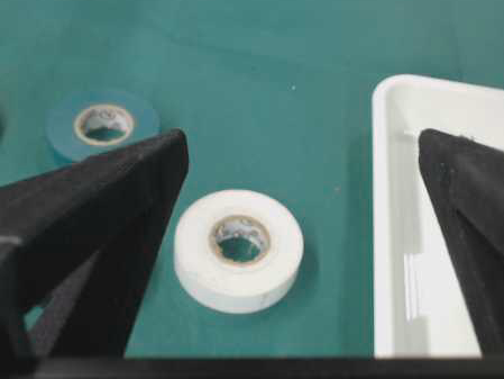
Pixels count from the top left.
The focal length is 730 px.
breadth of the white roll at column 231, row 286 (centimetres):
7
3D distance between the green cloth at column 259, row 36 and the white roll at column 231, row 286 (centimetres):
25
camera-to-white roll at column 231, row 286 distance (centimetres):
40
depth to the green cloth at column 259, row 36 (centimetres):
59
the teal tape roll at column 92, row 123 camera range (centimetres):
48
